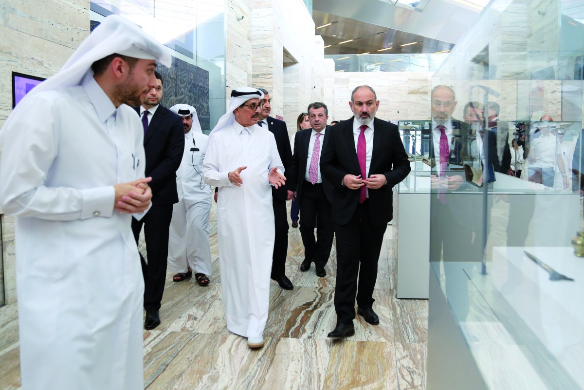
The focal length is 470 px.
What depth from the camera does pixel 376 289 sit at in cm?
472

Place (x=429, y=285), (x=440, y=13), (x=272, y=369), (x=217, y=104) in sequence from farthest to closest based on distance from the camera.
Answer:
(x=440, y=13) > (x=217, y=104) > (x=272, y=369) > (x=429, y=285)

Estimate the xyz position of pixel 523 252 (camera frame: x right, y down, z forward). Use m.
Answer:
(0.54, 0.13, 1.10)

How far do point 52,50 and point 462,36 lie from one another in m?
3.15

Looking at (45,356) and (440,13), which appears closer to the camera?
(45,356)

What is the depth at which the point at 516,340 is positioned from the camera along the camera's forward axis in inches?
44.5

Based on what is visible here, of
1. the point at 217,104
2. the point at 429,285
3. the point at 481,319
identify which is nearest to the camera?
the point at 481,319

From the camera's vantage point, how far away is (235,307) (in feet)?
11.7

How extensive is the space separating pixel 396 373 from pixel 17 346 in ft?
8.50

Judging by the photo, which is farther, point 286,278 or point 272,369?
point 286,278

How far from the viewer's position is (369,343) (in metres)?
3.39

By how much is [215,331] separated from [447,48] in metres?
30.5

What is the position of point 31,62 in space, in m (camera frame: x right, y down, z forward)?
(-1.94, -0.99, 3.52)

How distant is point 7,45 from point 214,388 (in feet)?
8.93

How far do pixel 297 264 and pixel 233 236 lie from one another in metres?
2.34

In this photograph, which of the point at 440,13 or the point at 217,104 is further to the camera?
the point at 440,13

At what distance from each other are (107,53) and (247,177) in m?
1.95

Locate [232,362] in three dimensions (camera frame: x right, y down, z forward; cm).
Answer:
(-39, 110, 311)

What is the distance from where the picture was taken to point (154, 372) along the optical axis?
9.68 ft

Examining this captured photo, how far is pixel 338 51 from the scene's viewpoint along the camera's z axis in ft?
115

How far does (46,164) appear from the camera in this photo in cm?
158

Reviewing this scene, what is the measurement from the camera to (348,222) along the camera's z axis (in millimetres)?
3432

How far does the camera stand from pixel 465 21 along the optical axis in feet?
81.7
